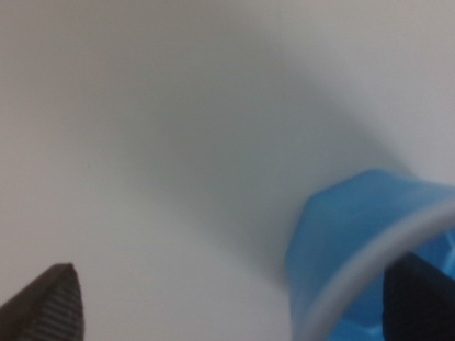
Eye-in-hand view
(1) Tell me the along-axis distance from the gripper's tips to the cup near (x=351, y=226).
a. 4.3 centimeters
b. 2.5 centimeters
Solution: b. 2.5 centimeters
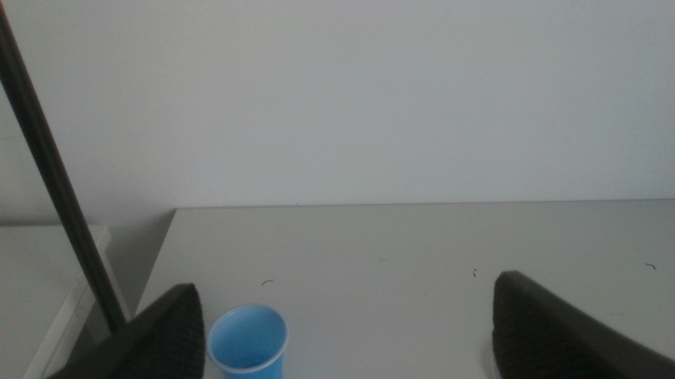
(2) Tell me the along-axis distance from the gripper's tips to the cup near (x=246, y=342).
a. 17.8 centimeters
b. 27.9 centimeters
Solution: b. 27.9 centimeters
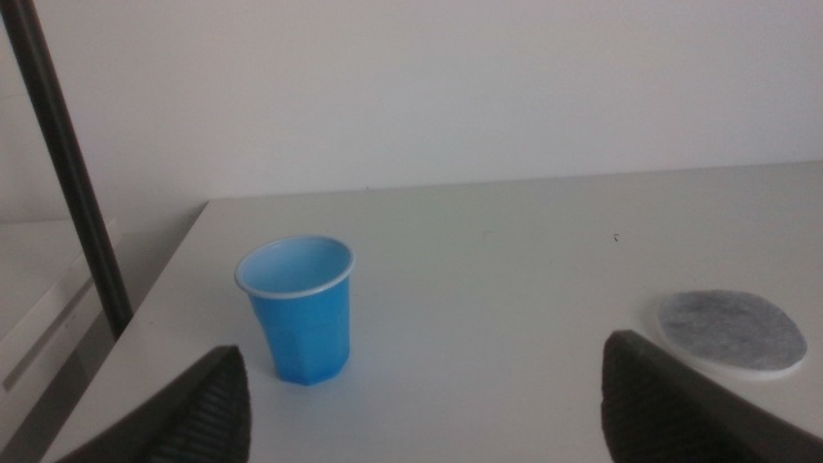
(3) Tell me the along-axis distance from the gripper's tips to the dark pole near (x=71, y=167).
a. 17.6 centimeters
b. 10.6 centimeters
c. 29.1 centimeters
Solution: c. 29.1 centimeters
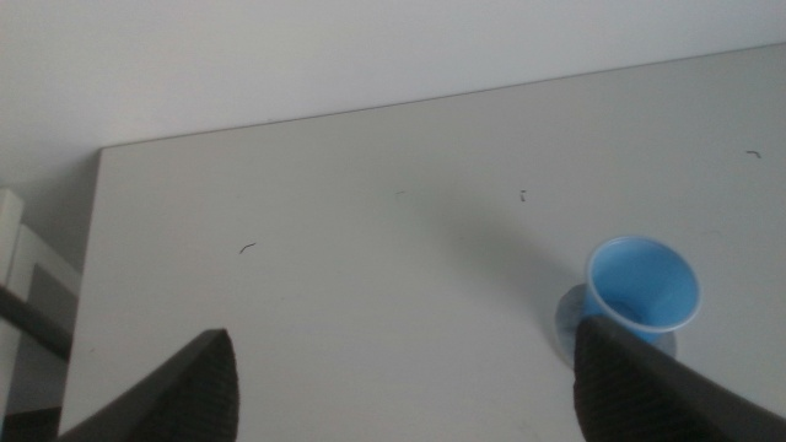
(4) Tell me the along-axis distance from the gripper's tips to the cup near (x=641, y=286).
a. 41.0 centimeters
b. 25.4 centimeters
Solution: b. 25.4 centimeters
